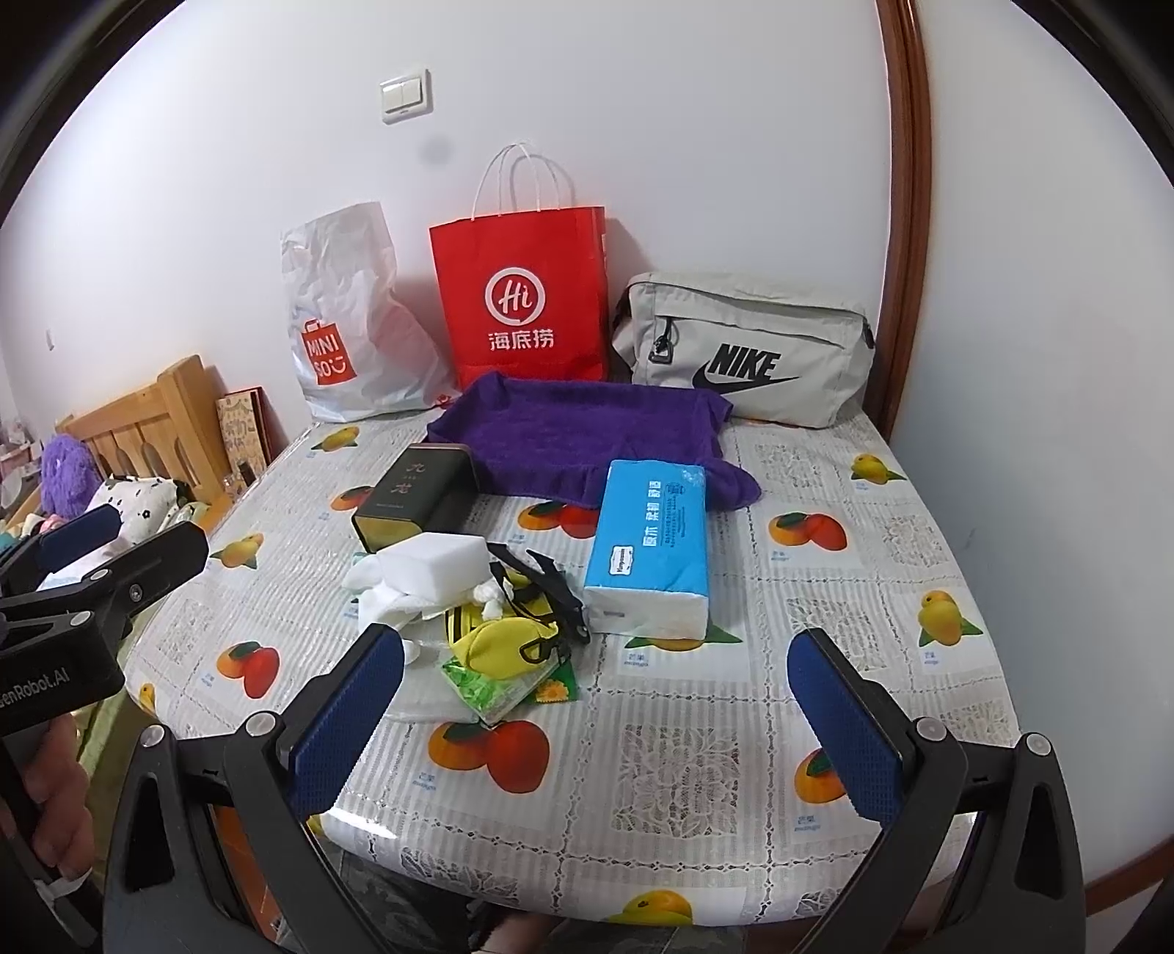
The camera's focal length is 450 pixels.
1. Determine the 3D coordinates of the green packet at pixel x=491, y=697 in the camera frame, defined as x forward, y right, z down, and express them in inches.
(10.5, -2.7, 5.0)
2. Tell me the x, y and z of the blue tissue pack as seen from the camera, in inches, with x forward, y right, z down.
(12.0, 1.3, 2.3)
